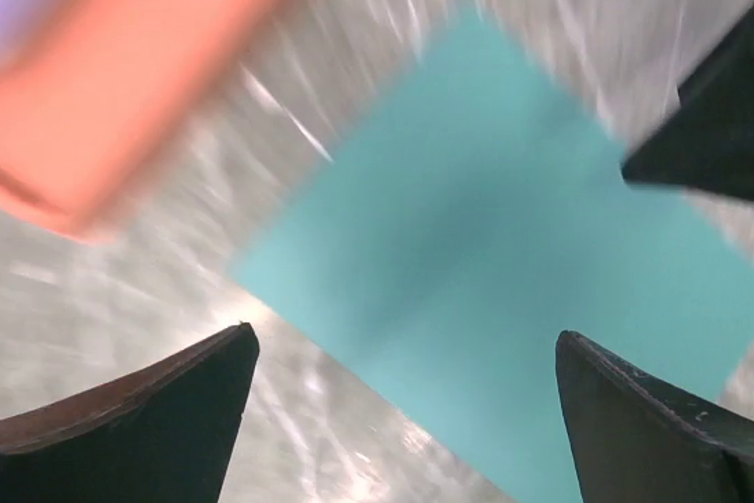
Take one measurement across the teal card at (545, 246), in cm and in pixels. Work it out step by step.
Physical size ≈ 23.7 cm
Endpoints: (410, 416), (624, 148)
Size in the image = √((624 - 410)² + (416 - 148)²) = 343 px
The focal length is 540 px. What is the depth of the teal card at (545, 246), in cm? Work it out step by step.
Depth = focal length · physical size / size in the image = 540 · 23.7 / 343 = 37.3 cm
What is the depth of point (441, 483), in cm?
36.3
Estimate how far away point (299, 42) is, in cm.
35.2
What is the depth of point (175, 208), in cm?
34.2
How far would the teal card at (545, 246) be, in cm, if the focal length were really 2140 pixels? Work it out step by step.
Depth = focal length · physical size / size in the image = 2140 · 23.7 / 343 = 147.9 cm
